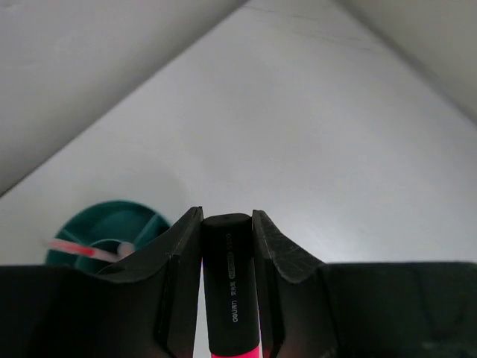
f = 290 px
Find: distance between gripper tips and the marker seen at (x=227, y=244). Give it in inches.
0.7 inches
